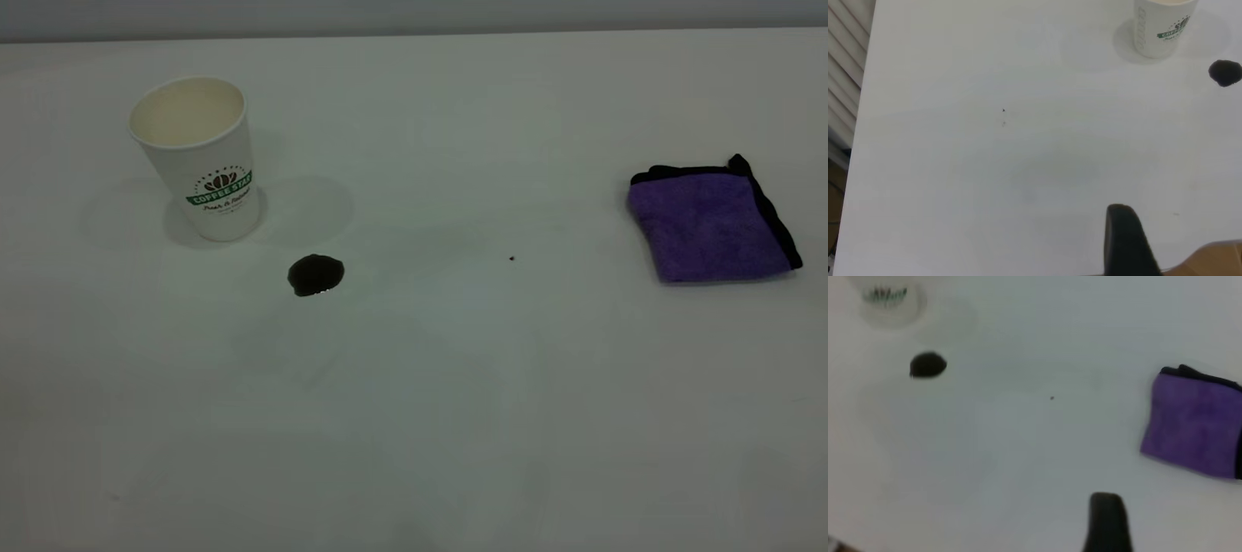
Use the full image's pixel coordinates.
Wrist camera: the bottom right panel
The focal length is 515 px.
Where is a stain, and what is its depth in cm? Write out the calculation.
Pixel: (927, 365)
Edge pixels: (910, 364), (947, 364)
Size in the image = 947 - 910 = 37 px
True size ≈ 4.7 cm
Depth = focal length · true size / size in the image = 515 · 4.7 / 37 = 65.4 cm
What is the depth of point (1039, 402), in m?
0.602
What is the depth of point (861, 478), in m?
0.565
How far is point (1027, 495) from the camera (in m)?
0.540
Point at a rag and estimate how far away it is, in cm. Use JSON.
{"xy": [1199, 424], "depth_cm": 55.7}
